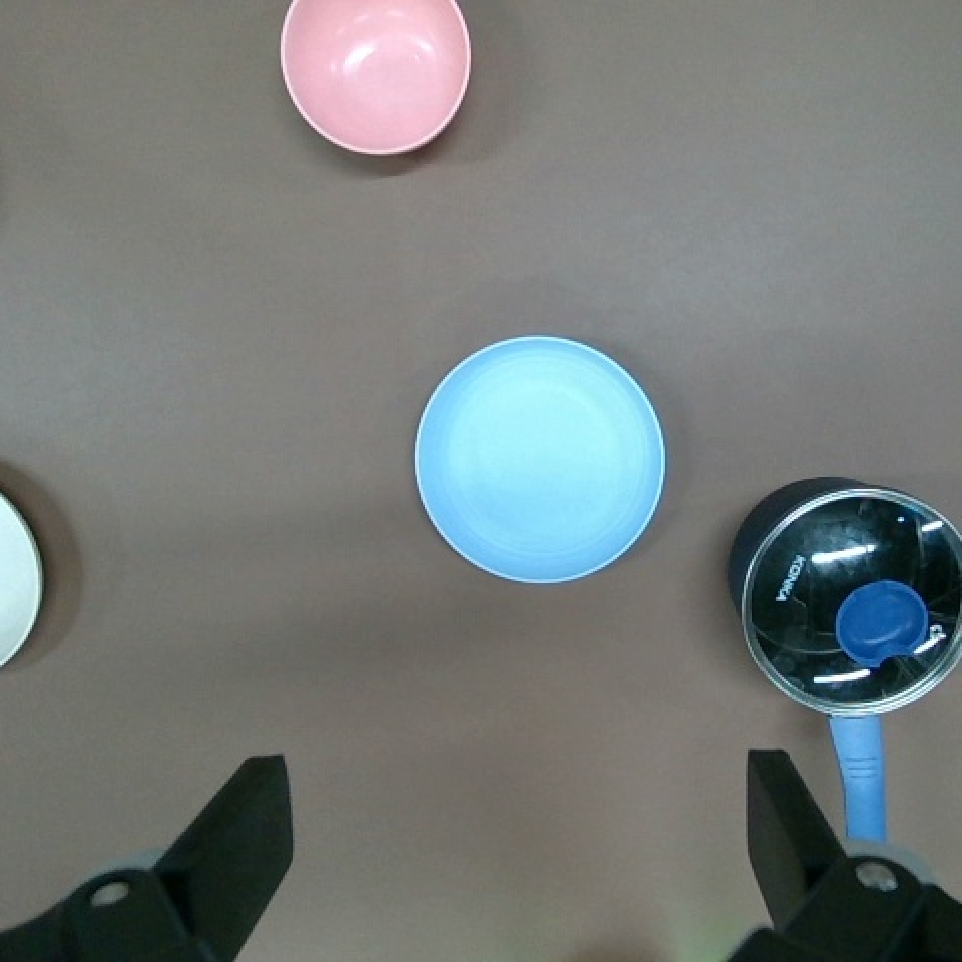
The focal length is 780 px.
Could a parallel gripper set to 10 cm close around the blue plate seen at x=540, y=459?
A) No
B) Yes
A

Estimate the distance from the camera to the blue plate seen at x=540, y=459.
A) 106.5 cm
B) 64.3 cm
B

